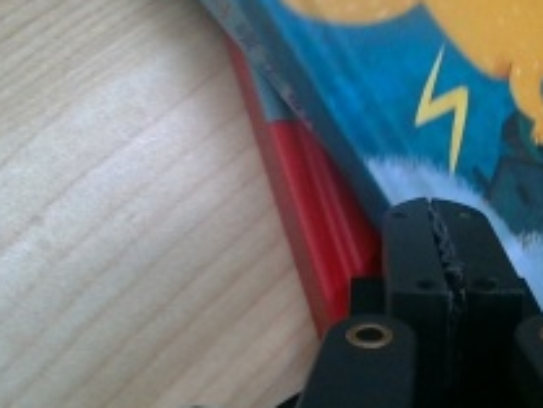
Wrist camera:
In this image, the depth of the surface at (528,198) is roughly 0.118 m.
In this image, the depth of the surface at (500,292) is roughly 0.074 m.
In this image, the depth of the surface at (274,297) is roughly 0.125 m.
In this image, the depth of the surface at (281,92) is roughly 0.124 m.
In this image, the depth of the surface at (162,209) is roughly 0.124 m.
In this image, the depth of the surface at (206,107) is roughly 0.134 m.
